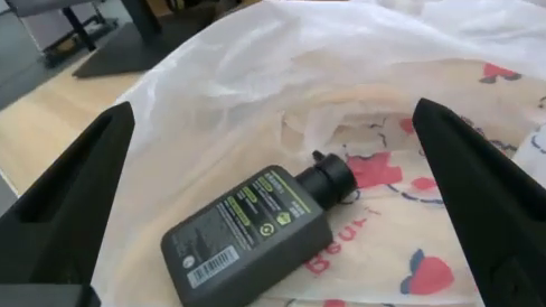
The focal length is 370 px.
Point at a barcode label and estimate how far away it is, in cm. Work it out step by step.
Pixel: (226, 257)
Opposite edges: (189, 282), (236, 251)
Apparent size = sqrt((236 - 189)**2 + (282 - 251)**2) = 56 px
Real size ~ 3.2 cm
Distance from the camera = focal length * real size / apparent size = 370 * 3.2 / 56 = 21.1 cm
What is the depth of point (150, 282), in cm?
26.1
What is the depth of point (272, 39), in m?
0.26
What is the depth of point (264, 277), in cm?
21.7
